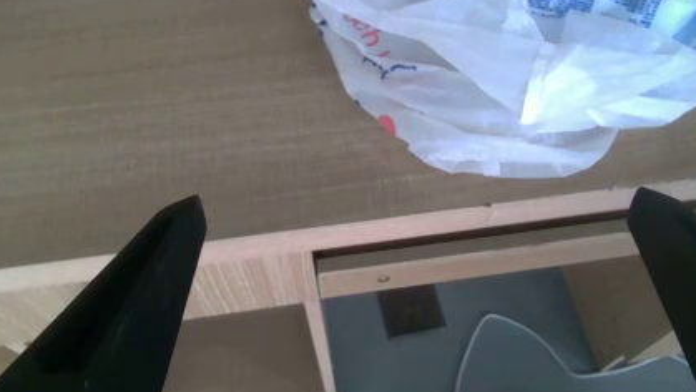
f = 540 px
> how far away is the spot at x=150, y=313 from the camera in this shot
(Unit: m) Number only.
0.098
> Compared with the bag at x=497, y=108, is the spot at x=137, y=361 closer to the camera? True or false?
true
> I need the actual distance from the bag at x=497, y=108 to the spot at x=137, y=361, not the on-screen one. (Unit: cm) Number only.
28.6
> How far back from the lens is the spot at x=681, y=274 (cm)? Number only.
10.5
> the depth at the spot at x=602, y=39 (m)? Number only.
0.322
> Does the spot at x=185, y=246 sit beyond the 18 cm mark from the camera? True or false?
false
